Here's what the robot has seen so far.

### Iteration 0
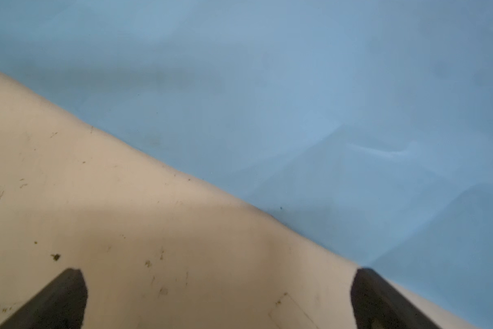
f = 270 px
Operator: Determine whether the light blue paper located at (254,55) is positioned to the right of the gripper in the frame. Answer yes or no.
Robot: yes
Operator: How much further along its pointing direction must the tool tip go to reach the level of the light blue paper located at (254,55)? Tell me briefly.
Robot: 130 millimetres from the fingertips.

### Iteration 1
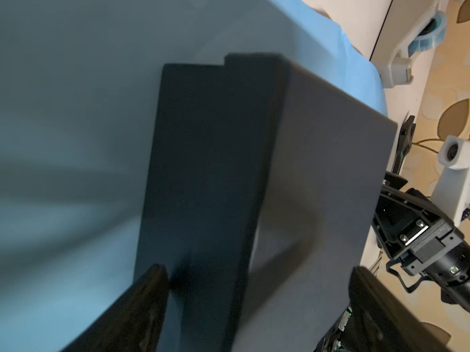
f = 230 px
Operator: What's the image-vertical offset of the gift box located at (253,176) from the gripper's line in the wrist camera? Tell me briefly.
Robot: Estimate: 48 millimetres up.

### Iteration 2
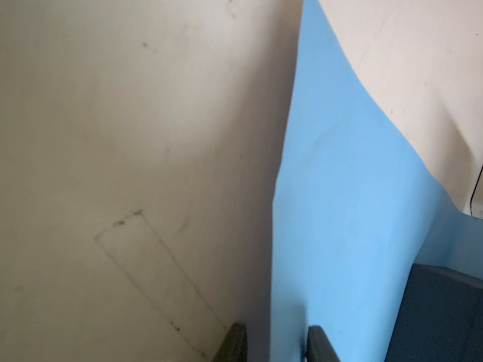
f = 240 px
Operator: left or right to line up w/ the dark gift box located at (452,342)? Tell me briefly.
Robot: Going by the photo, right.
